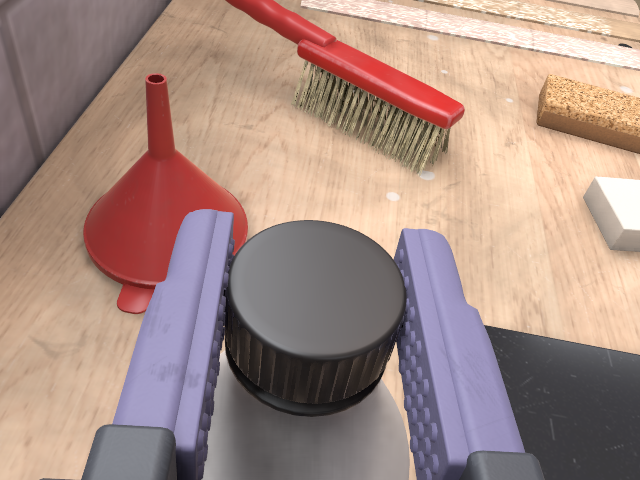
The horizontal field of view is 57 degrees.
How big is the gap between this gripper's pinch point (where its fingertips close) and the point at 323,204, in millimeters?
341

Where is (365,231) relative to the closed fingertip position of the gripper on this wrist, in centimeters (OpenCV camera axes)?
(3.6, -0.8, 32.4)

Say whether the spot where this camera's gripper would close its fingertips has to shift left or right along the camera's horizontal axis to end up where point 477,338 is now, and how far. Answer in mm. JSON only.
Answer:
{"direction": "right", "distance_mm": 29}

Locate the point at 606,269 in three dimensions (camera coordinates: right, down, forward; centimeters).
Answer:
(22.4, 2.3, 45.9)

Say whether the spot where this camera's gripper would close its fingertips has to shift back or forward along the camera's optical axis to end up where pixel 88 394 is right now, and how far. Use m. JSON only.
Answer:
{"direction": "forward", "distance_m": 0.202}

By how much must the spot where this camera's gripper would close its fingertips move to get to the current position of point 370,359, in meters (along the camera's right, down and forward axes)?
(0.011, 0.020, -0.021)

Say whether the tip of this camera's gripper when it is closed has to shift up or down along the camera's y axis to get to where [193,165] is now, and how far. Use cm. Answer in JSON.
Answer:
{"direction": "up", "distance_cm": 5.2}

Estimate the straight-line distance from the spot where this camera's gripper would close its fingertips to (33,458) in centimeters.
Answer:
25.3

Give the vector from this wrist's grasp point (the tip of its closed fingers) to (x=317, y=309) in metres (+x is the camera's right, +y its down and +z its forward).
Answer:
(0.001, 0.011, -0.021)

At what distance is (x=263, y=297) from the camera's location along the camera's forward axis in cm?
11.0

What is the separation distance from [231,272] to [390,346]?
3.4cm

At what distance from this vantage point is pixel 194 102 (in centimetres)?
54.7

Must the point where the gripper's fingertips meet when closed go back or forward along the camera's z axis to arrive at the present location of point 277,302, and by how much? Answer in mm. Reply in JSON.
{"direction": "back", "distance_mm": 21}

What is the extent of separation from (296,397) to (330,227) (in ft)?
0.119

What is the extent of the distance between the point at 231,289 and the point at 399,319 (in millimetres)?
32

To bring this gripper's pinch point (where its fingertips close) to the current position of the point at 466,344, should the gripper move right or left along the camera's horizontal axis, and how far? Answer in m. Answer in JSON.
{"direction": "right", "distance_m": 0.026}

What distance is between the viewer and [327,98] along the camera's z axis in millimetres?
543

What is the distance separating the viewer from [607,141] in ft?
1.904

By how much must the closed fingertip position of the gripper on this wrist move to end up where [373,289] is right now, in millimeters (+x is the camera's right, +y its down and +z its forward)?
(12, 8, -15)

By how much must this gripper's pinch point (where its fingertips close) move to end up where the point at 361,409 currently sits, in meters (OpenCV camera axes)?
(0.011, 0.036, 0.002)
